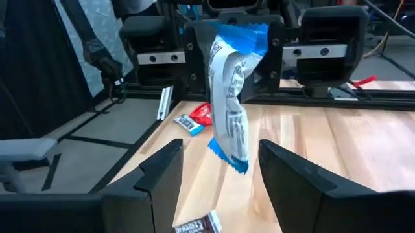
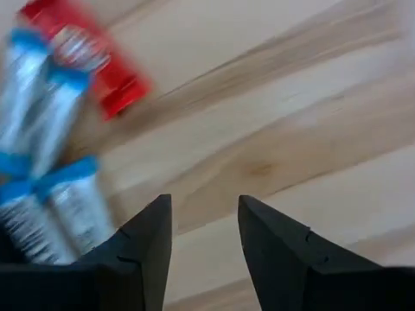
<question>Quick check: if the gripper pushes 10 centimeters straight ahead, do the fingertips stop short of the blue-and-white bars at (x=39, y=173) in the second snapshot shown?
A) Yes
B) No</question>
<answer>B</answer>
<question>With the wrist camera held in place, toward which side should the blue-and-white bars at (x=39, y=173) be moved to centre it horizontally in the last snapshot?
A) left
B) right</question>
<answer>B</answer>
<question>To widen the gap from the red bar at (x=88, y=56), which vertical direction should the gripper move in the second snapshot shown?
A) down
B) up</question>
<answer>A</answer>
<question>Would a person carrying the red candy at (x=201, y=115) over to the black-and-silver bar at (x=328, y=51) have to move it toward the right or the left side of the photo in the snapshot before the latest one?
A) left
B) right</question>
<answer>B</answer>
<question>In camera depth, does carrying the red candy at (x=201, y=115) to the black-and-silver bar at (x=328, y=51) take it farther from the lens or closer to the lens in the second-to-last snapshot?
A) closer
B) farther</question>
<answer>A</answer>
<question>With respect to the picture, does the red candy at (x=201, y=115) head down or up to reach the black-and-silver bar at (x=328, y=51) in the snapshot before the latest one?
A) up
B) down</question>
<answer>A</answer>
